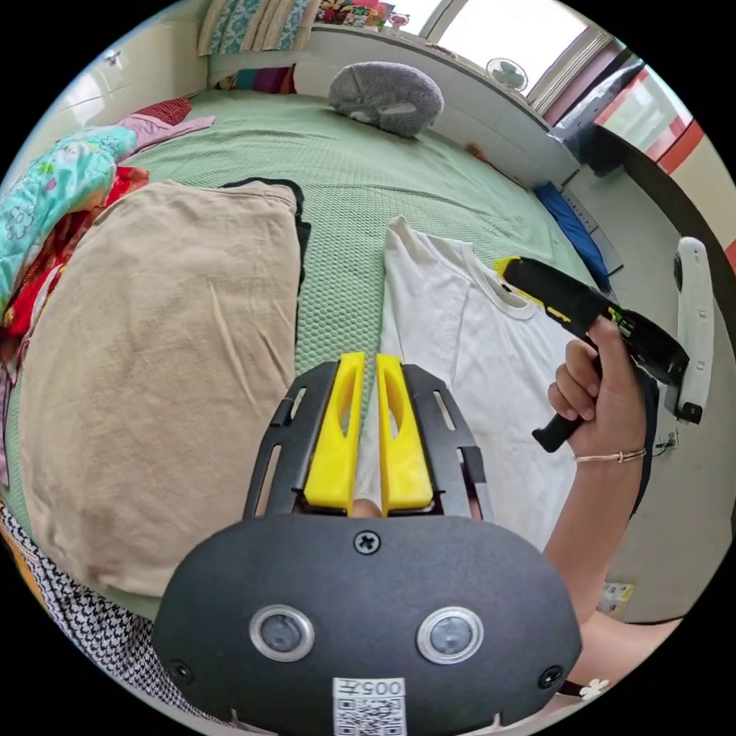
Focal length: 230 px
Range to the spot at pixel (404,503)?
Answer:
Approx. 6.1 cm.
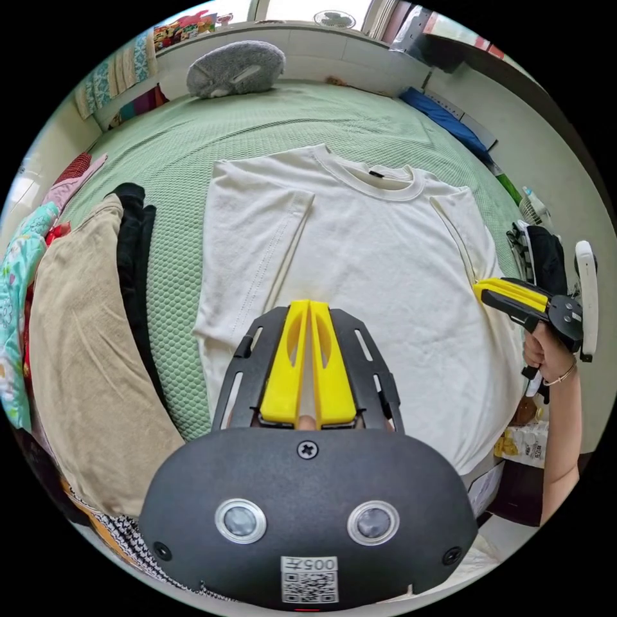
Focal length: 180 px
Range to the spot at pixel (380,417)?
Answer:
Approx. 6.1 cm.
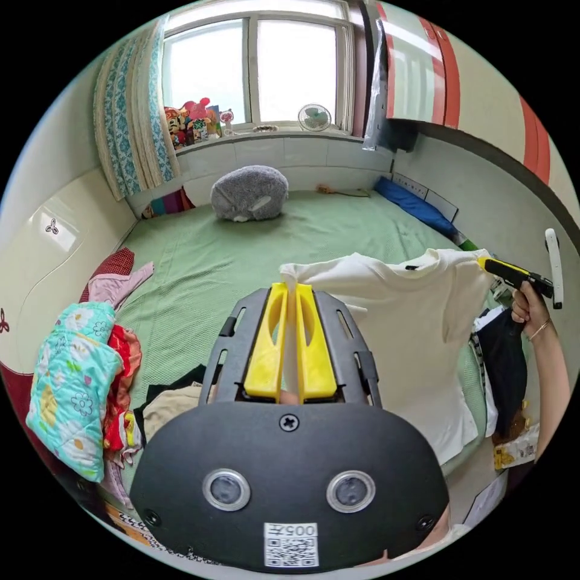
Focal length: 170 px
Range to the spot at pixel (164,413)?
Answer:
Approx. 22.4 cm.
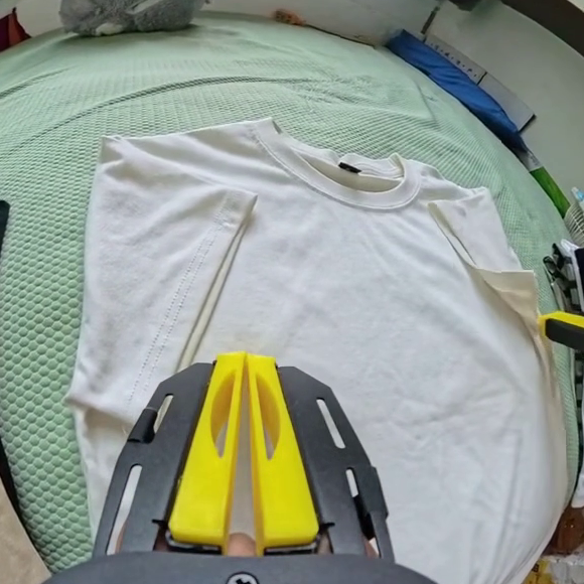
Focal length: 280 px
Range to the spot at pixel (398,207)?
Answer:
Approx. 30.5 cm.
